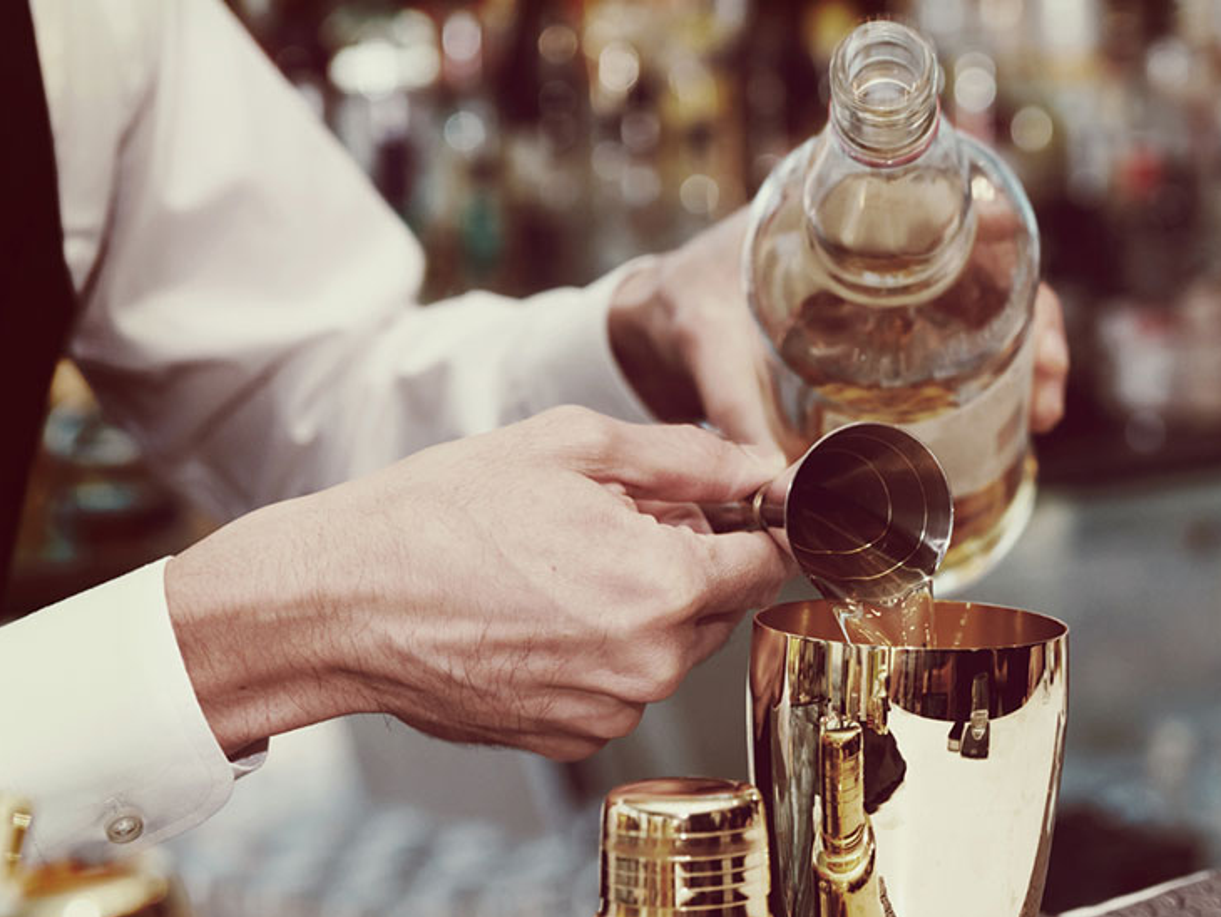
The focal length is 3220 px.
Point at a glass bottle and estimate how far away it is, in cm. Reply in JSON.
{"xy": [904, 285], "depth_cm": 96.3}
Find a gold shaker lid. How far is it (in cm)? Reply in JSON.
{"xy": [686, 860], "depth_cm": 72.8}
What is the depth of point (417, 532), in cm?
85.0
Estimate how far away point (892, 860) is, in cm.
79.2
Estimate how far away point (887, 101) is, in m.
0.869
